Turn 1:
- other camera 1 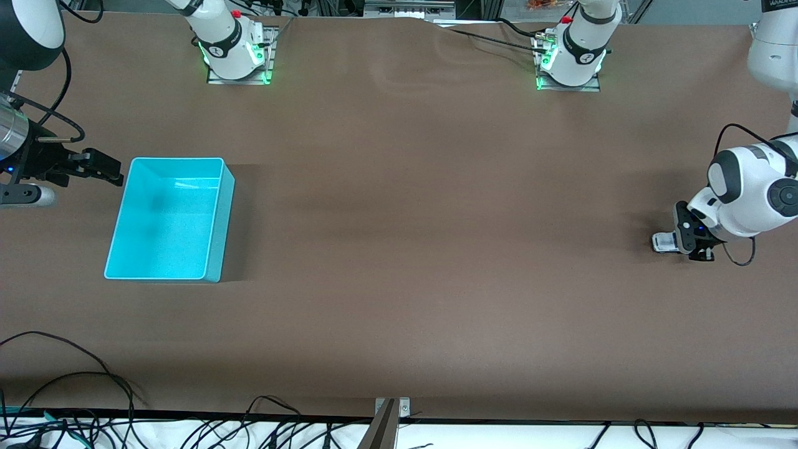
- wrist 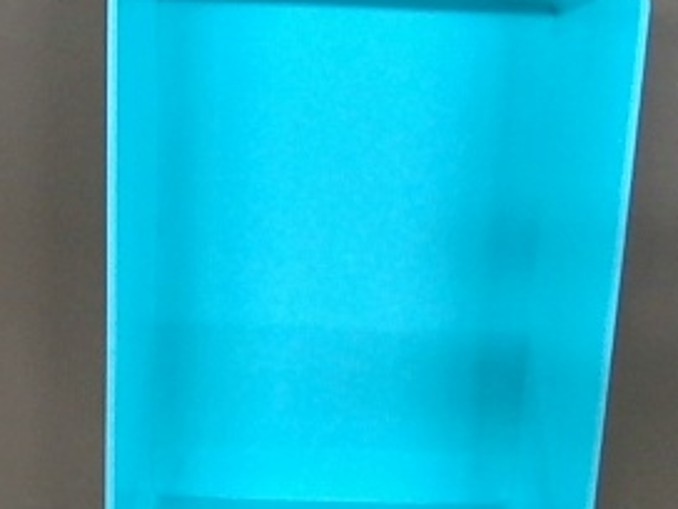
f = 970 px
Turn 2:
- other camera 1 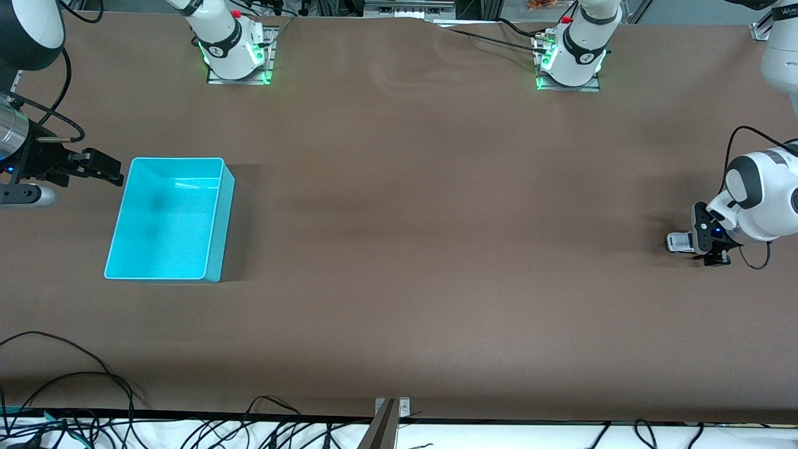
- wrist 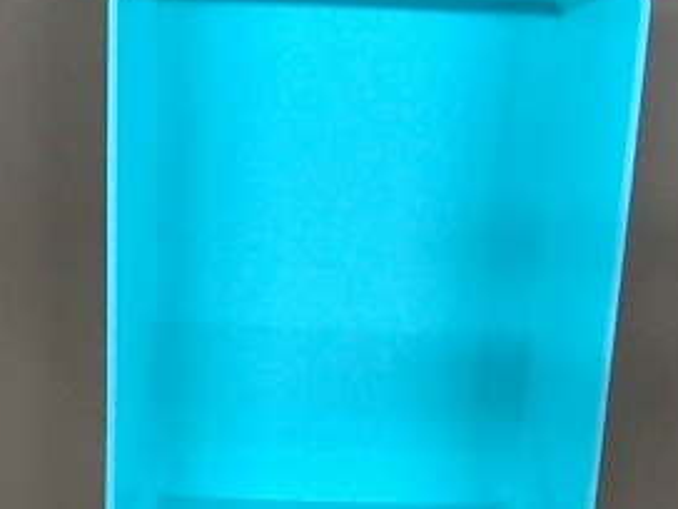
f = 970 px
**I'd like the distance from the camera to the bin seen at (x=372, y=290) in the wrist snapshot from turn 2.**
509 mm

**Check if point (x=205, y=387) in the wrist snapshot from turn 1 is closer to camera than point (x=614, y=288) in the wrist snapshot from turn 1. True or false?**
false

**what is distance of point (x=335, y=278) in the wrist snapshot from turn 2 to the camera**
506 mm

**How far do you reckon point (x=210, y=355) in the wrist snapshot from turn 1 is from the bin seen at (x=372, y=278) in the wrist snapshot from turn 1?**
95 mm

